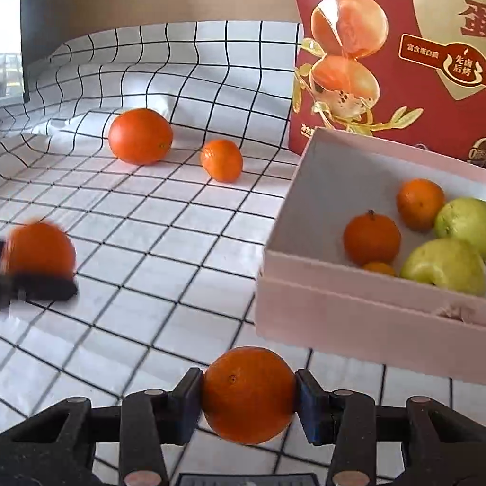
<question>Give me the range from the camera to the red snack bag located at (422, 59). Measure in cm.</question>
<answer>23.6 cm</answer>
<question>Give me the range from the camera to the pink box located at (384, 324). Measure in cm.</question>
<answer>17.9 cm</answer>
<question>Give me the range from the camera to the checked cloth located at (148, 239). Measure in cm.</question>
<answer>28.8 cm</answer>
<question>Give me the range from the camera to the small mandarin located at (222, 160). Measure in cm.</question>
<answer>32.6 cm</answer>
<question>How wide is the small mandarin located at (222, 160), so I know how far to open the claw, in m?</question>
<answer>0.044 m</answer>
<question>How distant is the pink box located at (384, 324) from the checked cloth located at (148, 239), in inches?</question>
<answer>7.9 in</answer>
